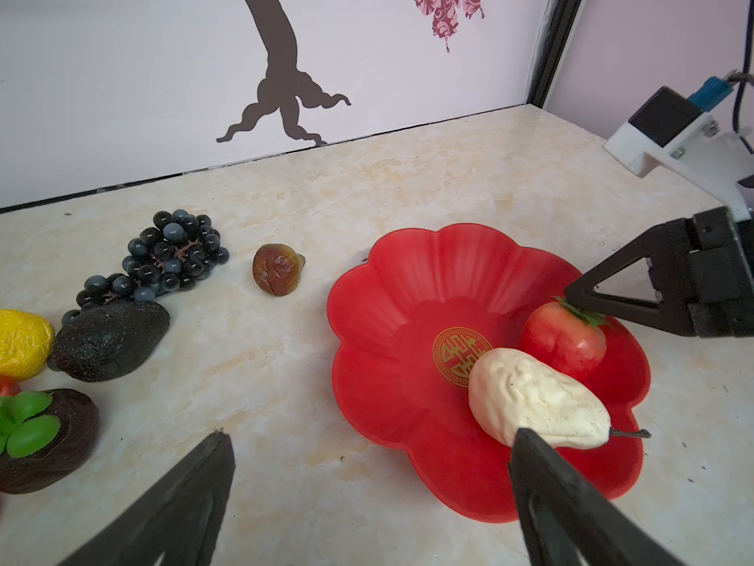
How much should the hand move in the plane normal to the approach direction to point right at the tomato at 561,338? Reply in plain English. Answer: The in-plane displacement from the gripper axis to the tomato at 561,338 amounts to 15.5 cm to the right and 7.0 cm down.
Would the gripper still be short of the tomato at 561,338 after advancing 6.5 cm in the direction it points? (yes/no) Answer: Yes.
